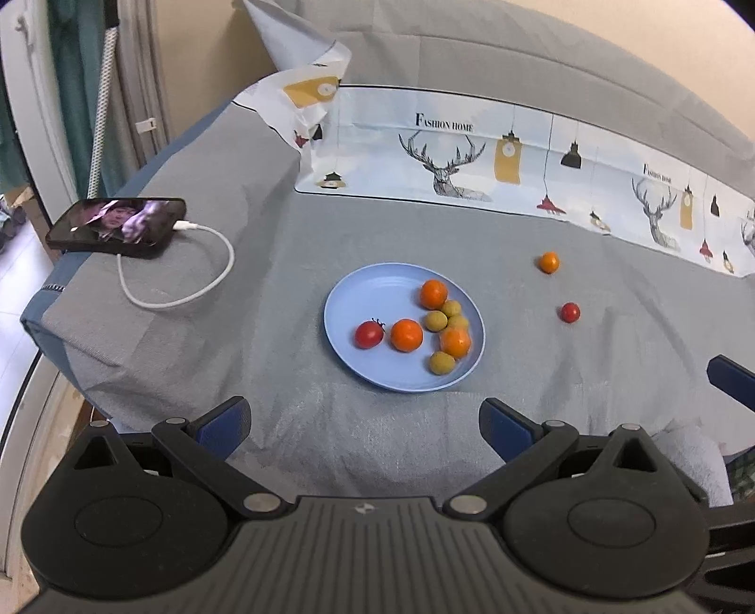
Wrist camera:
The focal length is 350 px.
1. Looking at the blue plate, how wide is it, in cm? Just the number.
19.5
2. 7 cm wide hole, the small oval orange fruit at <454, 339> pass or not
yes
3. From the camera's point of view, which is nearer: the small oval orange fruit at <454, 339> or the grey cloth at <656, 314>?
small oval orange fruit
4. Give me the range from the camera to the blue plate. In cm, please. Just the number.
46.2
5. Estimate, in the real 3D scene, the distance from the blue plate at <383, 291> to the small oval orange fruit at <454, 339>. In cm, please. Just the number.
12.0
